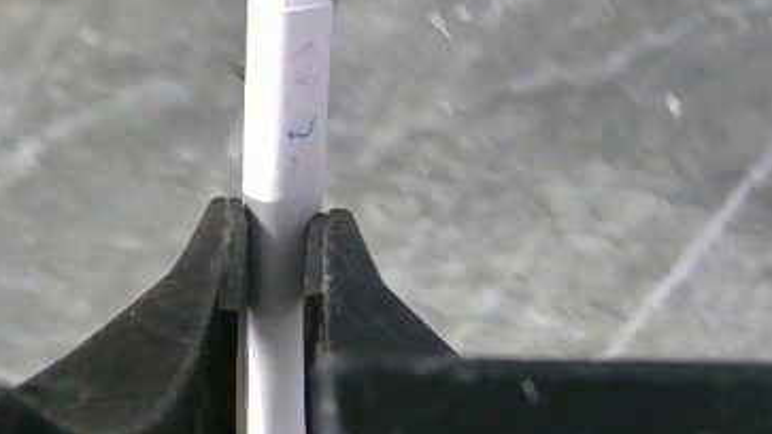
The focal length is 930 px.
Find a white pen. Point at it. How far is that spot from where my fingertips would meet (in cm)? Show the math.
Where the fingertips would meet: at (293, 231), depth ≈ 14.9 cm
White pen: at (290, 7), depth ≈ 13.4 cm
Ahead = object depth − fingertip depth = 13.4 − 14.9 = -1.5 cm
Right of the fingertips ≈ 0.0 cm
Down from the fingertips ≈ -3.4 cm
Distance = √(ahead² + right² + down²) = √((-1.5)² + 0.0² + (-3.4)²) = 3.7 cm
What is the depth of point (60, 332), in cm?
39.6
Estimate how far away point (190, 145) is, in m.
0.390
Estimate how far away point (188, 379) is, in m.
0.082
